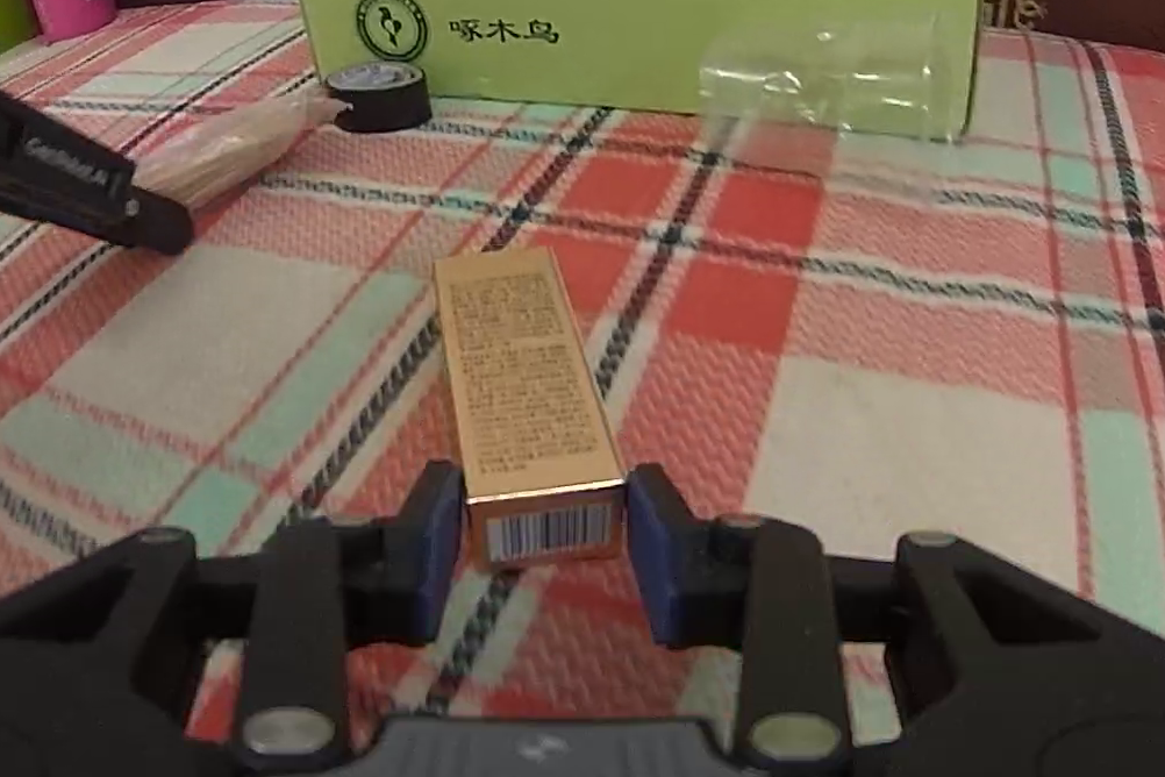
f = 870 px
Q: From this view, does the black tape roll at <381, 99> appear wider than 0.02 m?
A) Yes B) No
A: A
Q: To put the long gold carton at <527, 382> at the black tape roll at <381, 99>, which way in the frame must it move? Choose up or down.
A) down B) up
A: B
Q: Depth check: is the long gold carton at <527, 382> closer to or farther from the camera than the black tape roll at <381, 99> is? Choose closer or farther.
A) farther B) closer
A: B
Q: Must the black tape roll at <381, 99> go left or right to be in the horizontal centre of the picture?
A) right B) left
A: A
